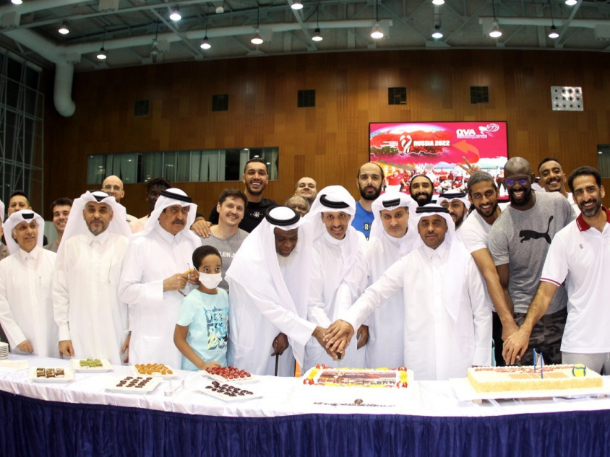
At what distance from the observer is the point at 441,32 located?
13253mm

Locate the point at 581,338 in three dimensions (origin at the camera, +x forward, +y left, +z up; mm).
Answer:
(3100, -1692, -677)

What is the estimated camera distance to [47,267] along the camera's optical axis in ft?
13.7

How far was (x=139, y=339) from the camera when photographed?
3595 mm

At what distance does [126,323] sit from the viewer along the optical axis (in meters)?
4.00

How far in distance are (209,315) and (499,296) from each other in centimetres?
181

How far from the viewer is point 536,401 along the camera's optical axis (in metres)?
2.37

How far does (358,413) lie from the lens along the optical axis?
89.0 inches

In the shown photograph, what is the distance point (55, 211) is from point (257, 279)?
2839mm

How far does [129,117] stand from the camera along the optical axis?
52.7 feet

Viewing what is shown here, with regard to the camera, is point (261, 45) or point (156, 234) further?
point (261, 45)

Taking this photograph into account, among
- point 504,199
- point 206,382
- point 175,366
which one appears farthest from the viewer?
point 504,199

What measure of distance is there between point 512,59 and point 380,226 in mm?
12781

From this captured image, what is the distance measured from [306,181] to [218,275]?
248 cm

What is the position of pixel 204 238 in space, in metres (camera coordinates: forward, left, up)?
(4.05, 0.77, -0.08)

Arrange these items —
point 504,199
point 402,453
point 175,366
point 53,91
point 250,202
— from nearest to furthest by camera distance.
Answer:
point 402,453 < point 175,366 < point 250,202 < point 504,199 < point 53,91

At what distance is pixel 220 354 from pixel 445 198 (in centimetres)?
206

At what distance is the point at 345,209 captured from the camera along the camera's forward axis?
11.1 ft

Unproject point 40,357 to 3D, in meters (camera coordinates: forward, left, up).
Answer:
(3.62, 1.79, -0.88)

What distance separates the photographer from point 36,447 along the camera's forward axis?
2.76 meters

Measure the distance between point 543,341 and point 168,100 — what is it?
47.0ft

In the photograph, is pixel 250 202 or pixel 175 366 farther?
pixel 250 202

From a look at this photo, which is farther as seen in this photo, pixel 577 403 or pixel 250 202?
pixel 250 202
